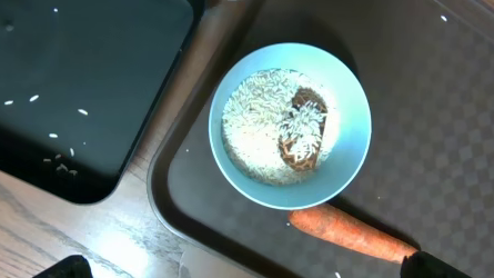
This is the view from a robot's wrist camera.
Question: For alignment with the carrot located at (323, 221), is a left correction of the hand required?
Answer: No.

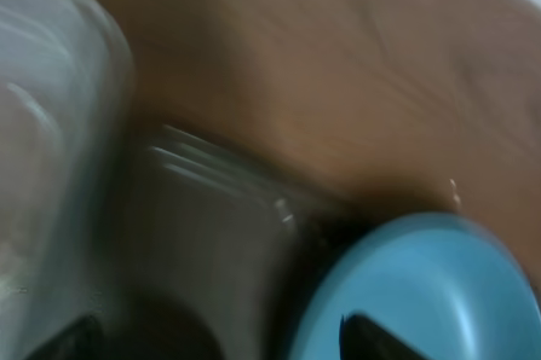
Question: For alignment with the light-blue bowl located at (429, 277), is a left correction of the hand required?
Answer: No.

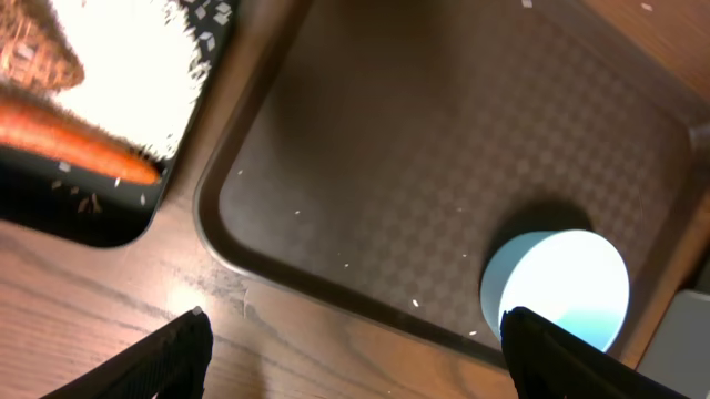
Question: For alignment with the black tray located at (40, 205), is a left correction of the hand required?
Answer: Yes.

